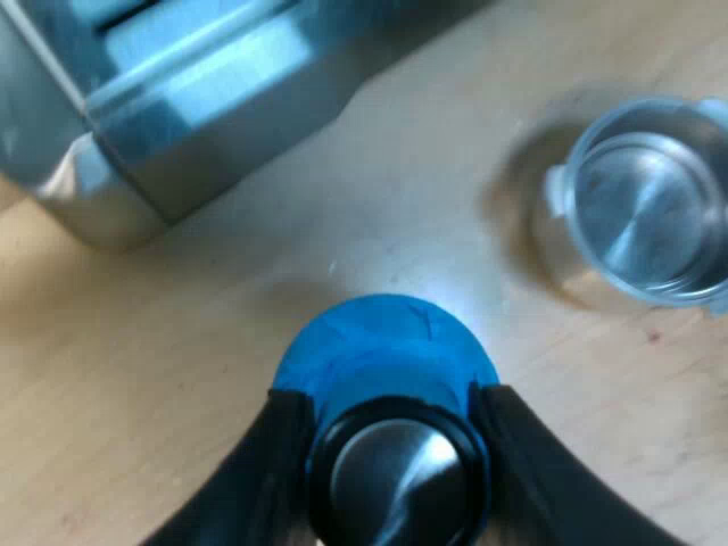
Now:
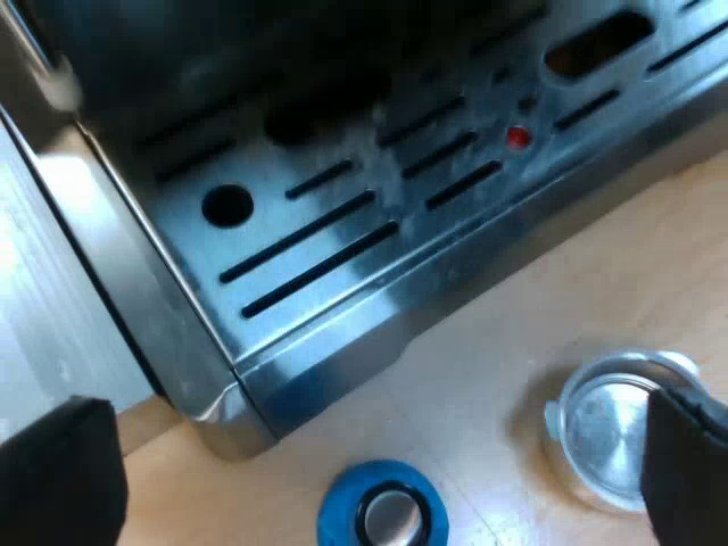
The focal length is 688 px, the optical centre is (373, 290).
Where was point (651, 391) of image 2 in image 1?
[678, 159]
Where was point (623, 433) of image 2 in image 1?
[636, 214]
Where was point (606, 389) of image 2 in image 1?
[620, 155]
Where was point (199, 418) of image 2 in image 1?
[43, 189]
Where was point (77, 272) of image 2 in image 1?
out of view
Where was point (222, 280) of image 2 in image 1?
out of view
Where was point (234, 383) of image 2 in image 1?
[85, 137]
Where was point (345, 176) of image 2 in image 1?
out of view
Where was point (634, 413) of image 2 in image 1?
[653, 187]
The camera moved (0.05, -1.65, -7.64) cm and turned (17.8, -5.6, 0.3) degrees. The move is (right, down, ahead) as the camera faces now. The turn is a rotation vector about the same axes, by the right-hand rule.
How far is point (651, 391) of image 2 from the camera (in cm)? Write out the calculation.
Same point in image 1: (678, 159)
Lens distortion: small
With the camera's turn undone = (678, 159) rotated by (-17.8, 5.6, -0.3) degrees = (759, 372)
Parallax in x = 759 - 651 = 108 px
Pixels from centre = 759 - 373 = 386 px
Depth = (focal length × move right - pixels from centre × move ahead) / parallax = (688 × 0.05 - 386 × (-7.64)) / 108 = (34.4 - (-2949.04)) / 108 = 2983.44 / 108 = 27.6 cm
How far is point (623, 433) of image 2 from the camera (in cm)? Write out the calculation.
Same point in image 1: (636, 214)
Lens distortion: small
With the camera's turn undone = (636, 214) rotated by (-17.8, 5.6, -0.3) degrees = (721, 430)
Parallax in x = 721 - 623 = 98 px
Pixels from centre = 721 - 373 = 348 px
Depth = (focal length × move right - pixels from centre × move ahead) / parallax = (688 × 0.05 - 348 × (-7.64)) / 98 = (34.4 - (-2658.72)) / 98 = 2693.12 / 98 = 27.5 cm
